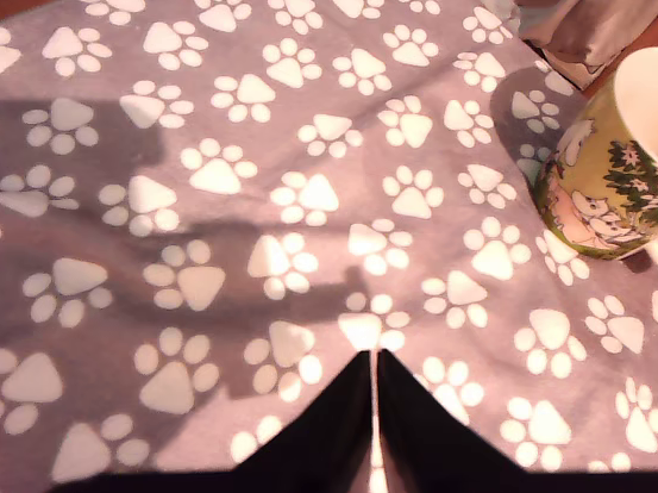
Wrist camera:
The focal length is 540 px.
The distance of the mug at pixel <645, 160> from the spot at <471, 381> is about 11.9 centimetres.
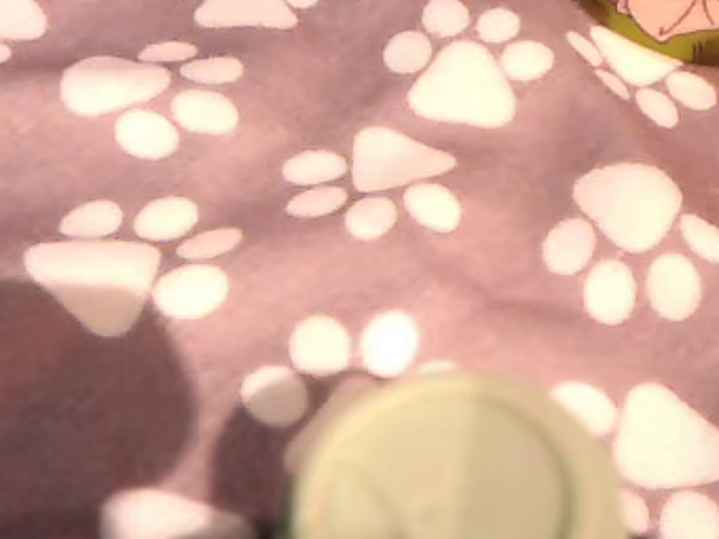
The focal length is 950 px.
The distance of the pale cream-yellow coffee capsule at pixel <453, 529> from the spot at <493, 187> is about 9.7 centimetres.
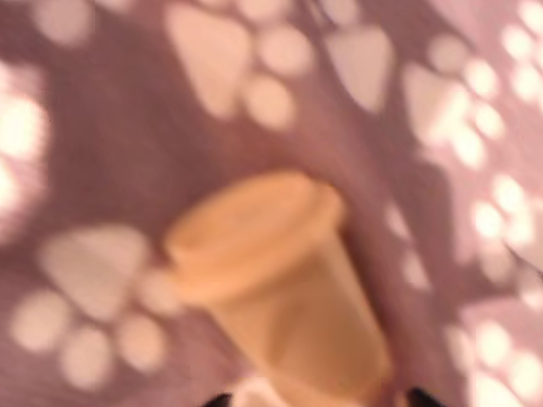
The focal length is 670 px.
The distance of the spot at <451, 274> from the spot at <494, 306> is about 1.7 centimetres.
